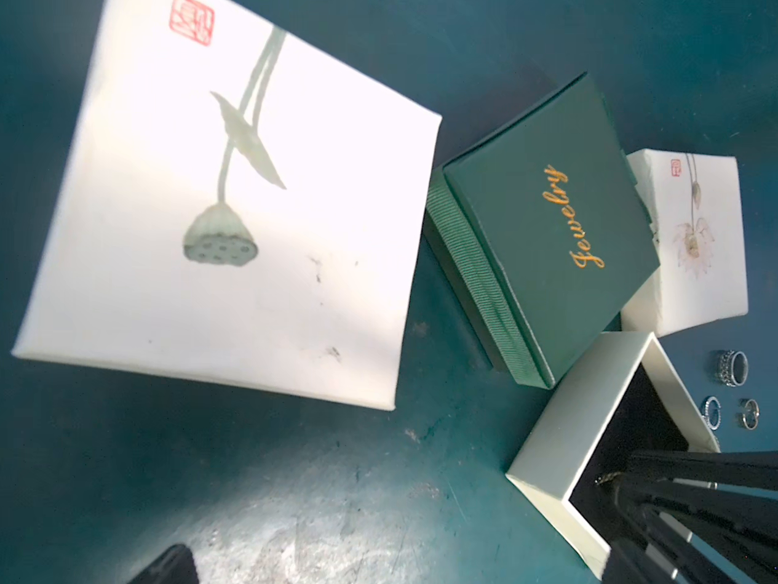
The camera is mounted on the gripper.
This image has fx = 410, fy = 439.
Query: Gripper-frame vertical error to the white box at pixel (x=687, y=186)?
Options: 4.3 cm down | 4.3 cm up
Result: 4.3 cm up
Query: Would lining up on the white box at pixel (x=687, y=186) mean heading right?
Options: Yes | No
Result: Yes
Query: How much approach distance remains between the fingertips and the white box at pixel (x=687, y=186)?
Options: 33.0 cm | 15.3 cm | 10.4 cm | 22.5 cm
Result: 15.3 cm
